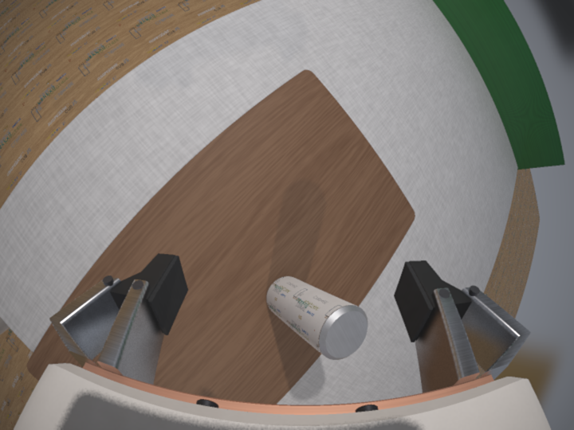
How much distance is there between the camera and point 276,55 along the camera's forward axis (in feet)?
1.055

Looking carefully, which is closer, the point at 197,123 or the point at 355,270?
the point at 197,123

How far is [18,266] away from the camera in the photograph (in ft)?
0.597

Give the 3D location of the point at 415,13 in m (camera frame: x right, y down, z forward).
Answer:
(0.354, -0.556, 0.491)

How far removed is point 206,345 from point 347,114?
0.381m

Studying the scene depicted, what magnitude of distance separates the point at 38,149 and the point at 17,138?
0.152 meters

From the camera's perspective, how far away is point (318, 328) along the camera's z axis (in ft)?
0.646

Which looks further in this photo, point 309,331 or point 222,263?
point 222,263

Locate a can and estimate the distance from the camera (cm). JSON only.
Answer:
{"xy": [318, 317], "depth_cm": 20.5}

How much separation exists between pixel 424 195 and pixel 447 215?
9.9 centimetres

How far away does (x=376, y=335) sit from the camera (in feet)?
1.293

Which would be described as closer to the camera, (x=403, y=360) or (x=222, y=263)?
(x=222, y=263)

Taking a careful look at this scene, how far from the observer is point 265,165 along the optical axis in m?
0.313

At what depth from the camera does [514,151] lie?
738 mm

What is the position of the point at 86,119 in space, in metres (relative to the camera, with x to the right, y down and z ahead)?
(-0.234, -0.111, 0.222)

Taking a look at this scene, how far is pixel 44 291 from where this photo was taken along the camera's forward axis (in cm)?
19.7

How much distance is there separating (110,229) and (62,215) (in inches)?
2.55

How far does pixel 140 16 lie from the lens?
0.870 metres
